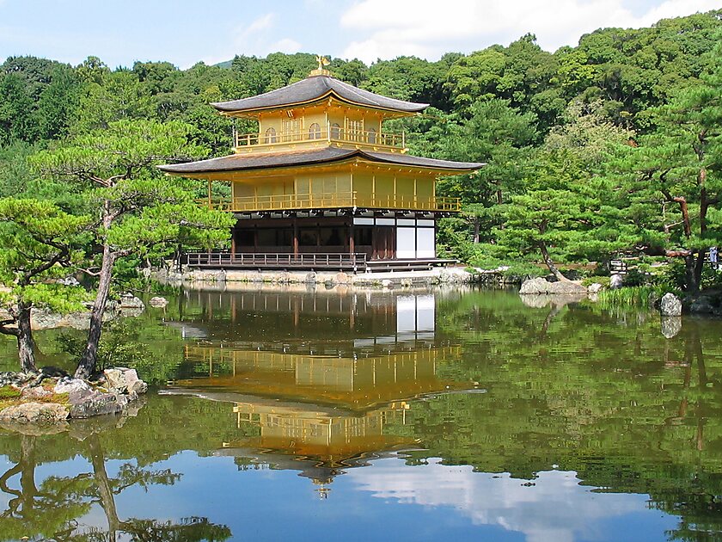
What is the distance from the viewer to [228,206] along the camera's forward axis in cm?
3590

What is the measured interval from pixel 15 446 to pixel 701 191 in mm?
16398

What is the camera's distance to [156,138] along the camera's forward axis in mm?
10461

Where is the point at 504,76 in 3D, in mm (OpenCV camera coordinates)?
(9124, -12395, 57131)

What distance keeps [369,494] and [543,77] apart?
53884 mm

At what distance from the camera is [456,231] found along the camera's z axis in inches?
1521

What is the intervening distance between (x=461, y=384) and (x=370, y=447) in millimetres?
3213

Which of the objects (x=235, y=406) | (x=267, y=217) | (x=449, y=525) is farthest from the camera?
(x=267, y=217)

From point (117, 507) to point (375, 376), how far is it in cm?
554

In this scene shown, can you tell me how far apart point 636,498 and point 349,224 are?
25.1m

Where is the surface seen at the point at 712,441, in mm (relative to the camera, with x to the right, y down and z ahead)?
(3225, 1570, 8336)

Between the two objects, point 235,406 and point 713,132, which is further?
point 713,132

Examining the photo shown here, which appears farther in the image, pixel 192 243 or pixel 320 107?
pixel 320 107

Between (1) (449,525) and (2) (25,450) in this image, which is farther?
(2) (25,450)

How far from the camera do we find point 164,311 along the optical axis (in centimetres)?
2008

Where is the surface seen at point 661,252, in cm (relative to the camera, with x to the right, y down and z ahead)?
(833, -51, 2508)

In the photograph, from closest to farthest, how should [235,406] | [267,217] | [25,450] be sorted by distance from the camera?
[25,450]
[235,406]
[267,217]

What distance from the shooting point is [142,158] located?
33.9ft

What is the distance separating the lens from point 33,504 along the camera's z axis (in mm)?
6649

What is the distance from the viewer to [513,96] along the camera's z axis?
56408 millimetres

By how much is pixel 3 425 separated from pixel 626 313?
48.7 ft

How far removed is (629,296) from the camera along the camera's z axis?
23416mm

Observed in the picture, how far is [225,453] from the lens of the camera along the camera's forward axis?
26.2 ft
